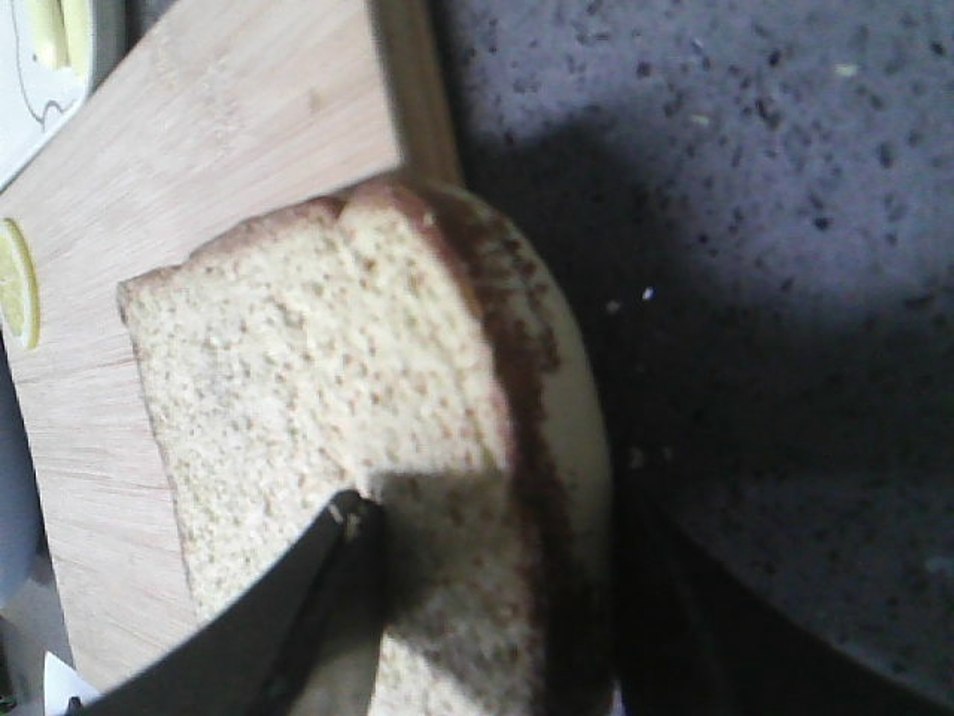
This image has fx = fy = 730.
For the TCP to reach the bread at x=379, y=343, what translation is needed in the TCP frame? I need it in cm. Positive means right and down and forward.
(-1.7, -3.2, 0.5)
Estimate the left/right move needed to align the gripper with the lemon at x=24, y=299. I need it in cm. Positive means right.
-19.4
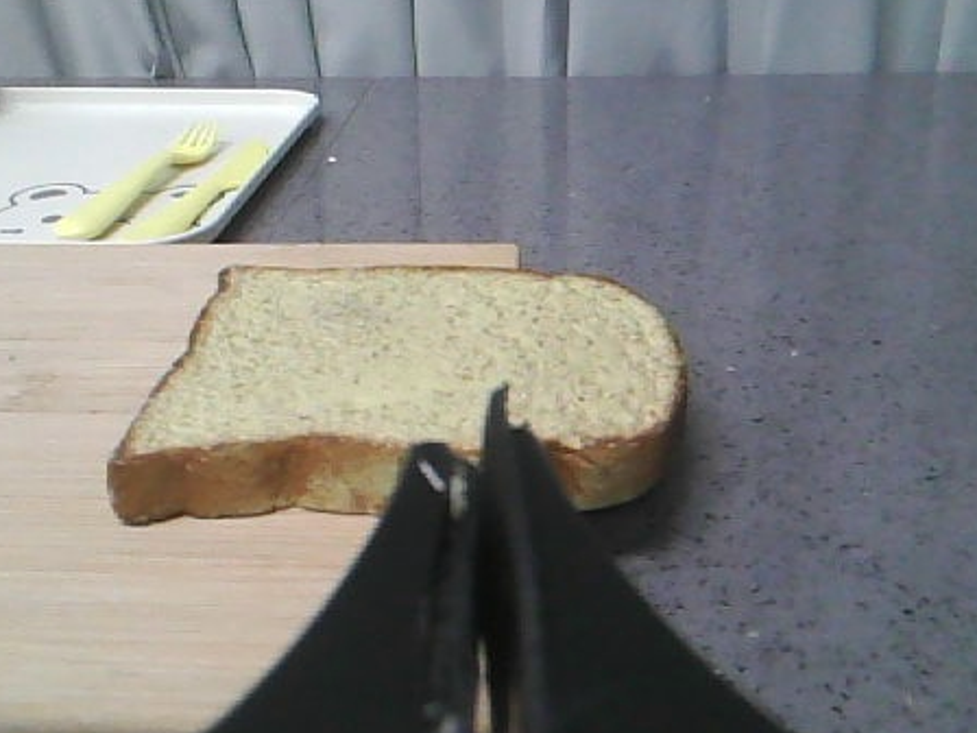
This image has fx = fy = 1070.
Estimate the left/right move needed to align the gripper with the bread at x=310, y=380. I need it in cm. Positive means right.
-4.3
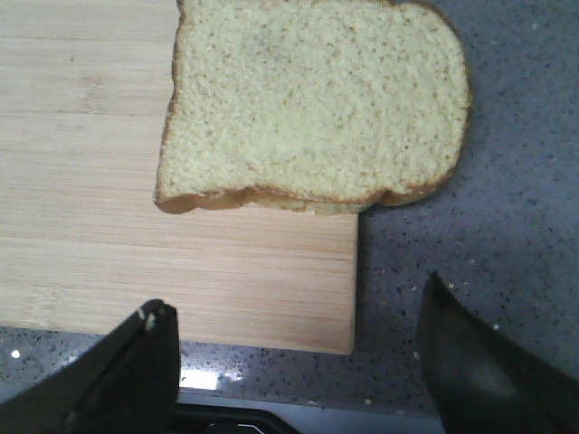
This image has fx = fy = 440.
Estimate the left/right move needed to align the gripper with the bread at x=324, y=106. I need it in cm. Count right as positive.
1.4
